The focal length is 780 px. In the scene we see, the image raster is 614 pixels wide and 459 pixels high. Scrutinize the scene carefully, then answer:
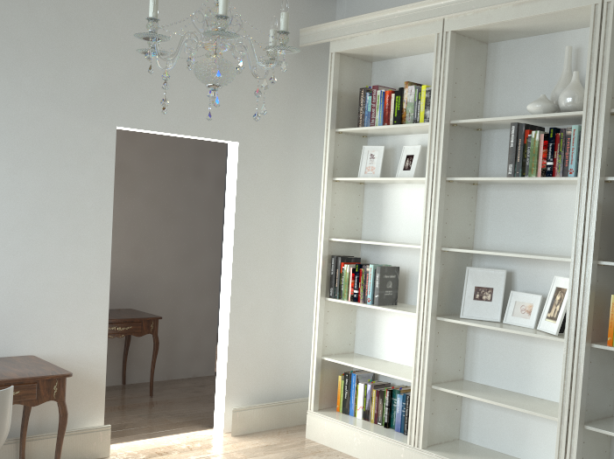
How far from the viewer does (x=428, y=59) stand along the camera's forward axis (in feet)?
16.8

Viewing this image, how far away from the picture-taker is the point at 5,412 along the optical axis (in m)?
3.31

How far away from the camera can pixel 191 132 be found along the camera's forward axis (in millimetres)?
5024

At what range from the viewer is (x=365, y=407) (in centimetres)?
510

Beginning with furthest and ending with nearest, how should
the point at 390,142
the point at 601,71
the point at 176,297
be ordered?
the point at 176,297, the point at 390,142, the point at 601,71

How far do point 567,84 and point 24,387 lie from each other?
320 cm

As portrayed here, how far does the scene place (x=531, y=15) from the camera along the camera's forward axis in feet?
13.4

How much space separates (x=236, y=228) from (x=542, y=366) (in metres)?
2.18

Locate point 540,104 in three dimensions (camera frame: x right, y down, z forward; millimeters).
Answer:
(1215, -649, 4099)

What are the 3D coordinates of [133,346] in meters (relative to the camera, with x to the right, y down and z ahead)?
(-1.49, 1.01, 6.63)

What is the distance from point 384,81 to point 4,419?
3337mm

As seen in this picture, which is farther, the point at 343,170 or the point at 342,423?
the point at 343,170

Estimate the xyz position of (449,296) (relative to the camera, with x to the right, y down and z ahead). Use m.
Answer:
(0.85, 0.41, 4.65)

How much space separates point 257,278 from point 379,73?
1657 mm

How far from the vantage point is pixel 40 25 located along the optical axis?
14.3ft

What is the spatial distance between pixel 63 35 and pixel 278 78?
5.14 ft

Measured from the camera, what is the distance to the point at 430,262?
14.9 ft

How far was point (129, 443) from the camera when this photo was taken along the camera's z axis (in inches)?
194

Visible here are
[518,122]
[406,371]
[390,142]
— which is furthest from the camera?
[390,142]

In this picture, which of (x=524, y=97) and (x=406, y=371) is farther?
(x=406, y=371)

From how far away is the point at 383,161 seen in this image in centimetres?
538

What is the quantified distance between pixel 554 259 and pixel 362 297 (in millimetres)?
1441

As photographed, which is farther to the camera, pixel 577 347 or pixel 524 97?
pixel 524 97
